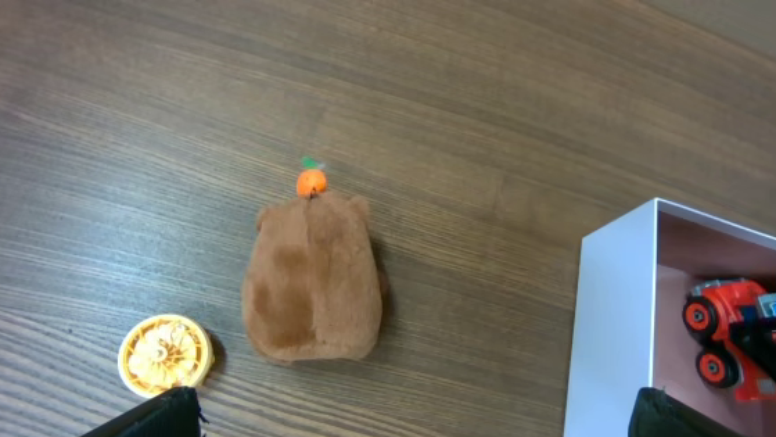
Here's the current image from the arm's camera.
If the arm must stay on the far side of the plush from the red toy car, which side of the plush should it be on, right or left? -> left
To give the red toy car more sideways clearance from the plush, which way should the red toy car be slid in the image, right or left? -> right
